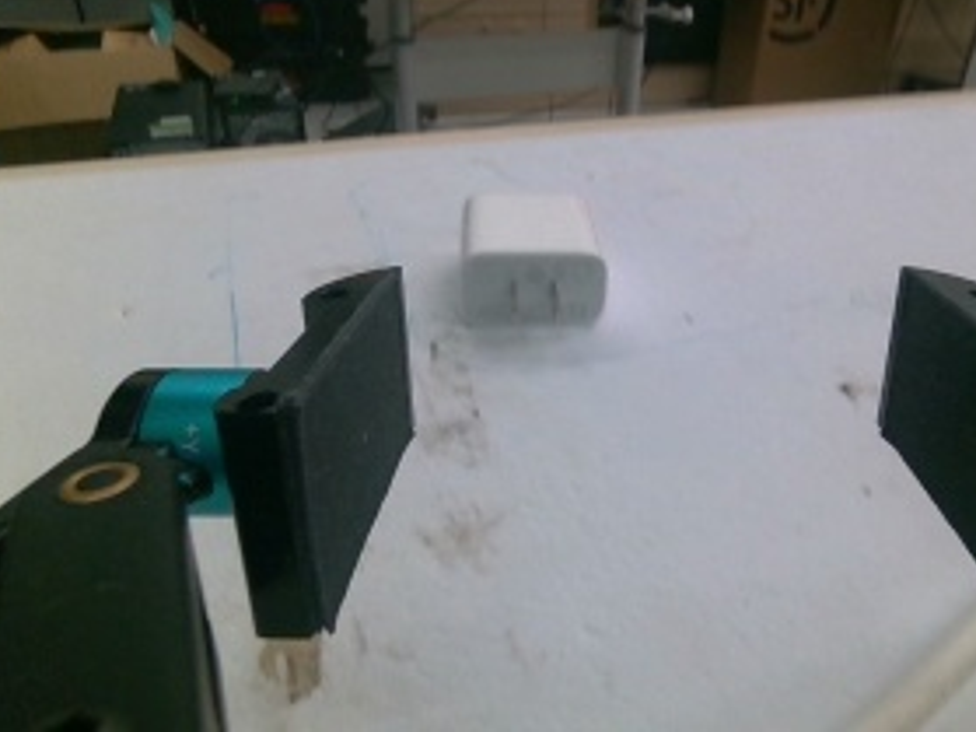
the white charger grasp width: 43 millimeters
